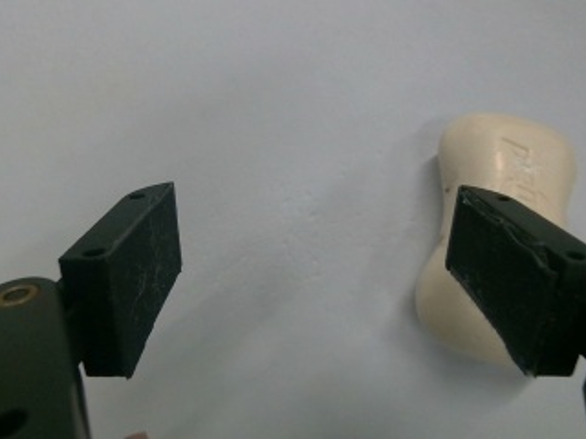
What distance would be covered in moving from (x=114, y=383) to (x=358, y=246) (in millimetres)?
97

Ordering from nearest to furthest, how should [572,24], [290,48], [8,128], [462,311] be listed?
1. [462,311]
2. [8,128]
3. [290,48]
4. [572,24]

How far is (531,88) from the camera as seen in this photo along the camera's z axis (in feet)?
0.629

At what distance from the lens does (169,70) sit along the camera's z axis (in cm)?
17.8

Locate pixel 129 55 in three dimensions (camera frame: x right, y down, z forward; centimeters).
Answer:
(-7.5, -7.5, 17.9)

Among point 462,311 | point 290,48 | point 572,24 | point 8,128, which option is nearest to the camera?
point 462,311

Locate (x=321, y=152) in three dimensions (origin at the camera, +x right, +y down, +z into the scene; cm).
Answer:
(1.2, -2.8, 16.8)

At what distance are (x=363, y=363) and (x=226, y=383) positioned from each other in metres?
0.047

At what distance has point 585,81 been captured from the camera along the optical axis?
19.6 centimetres

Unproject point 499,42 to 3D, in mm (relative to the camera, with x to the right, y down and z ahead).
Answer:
(105, -90, 201)

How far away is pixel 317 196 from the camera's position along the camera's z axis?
0.160 metres

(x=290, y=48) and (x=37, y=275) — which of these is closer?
(x=37, y=275)

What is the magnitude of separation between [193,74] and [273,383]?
13.5 centimetres

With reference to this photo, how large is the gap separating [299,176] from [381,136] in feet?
0.139

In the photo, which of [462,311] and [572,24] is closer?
[462,311]

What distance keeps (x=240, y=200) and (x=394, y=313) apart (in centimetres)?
7.2

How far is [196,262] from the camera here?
146mm

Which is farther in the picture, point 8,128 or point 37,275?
point 8,128

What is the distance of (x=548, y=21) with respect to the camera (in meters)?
0.209

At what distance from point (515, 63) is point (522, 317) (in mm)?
167

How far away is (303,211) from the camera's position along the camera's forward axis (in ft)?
0.516

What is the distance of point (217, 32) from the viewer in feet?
0.618

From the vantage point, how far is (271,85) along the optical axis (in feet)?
0.589
